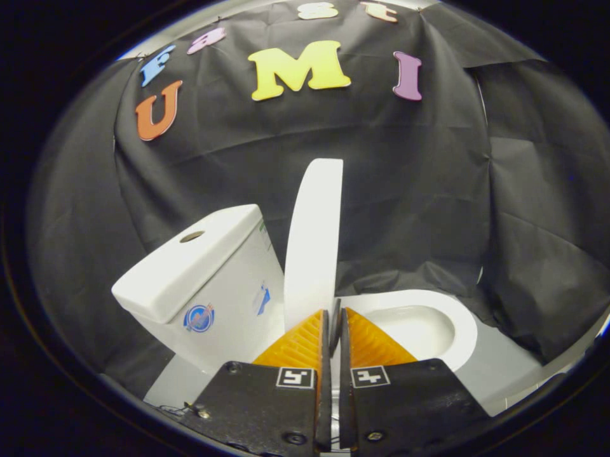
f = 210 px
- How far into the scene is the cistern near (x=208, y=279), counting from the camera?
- 9.6 inches
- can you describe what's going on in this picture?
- a fisheye view looks past a gripper with orange fingers at a white toilet with its lid up. black sheeting covers the walls behind it, and colorful letters are stuck up near the top.
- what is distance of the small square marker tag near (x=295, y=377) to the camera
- 2.4 inches
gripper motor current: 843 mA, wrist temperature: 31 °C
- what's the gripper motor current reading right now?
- the gripper motor current is 843 mA.
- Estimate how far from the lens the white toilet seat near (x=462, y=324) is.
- 13.2 inches
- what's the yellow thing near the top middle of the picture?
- a letter m
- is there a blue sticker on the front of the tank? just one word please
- yes
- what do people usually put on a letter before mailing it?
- a postage stamp
